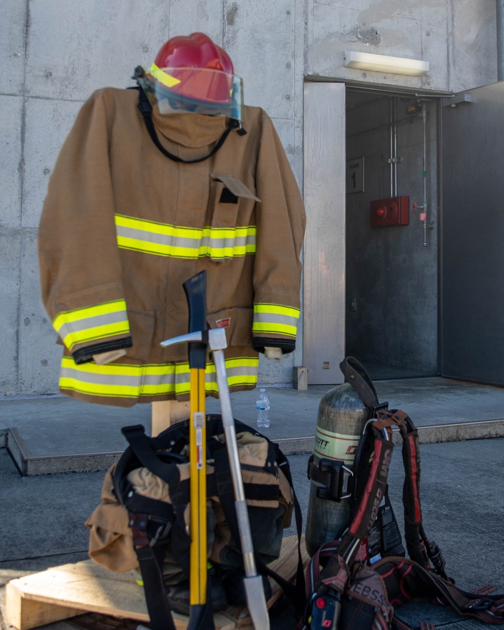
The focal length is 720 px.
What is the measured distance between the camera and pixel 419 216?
339 inches

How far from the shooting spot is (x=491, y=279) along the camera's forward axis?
7.34m

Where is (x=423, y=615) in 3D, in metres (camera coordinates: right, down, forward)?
(0.60, 1.06, 2.51)

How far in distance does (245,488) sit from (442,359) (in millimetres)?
6242

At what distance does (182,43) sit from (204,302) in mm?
891

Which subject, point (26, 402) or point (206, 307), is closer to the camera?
point (206, 307)

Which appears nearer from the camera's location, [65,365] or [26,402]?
[65,365]

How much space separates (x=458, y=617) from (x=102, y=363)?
1.50 metres

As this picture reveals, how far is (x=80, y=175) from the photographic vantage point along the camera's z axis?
2.31 m

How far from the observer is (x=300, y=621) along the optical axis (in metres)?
2.28

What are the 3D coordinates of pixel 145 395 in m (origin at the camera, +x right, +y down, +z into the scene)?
(-0.36, 0.27, 2.45)

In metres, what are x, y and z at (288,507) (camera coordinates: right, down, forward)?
(0.13, 0.67, 2.49)

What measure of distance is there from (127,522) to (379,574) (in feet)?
3.02

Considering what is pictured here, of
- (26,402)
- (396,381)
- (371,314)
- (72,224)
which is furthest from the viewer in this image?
(371,314)

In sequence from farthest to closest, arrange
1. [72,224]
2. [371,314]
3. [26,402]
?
[371,314], [26,402], [72,224]

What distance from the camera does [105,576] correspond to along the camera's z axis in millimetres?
2431

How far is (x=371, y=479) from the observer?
2.41 meters

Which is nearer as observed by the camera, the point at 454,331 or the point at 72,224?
the point at 72,224

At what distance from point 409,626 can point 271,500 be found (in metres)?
0.63

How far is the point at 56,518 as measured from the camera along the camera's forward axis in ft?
11.3

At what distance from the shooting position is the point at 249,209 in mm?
2619

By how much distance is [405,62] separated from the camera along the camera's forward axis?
7.49 metres

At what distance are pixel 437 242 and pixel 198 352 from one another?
6.70m
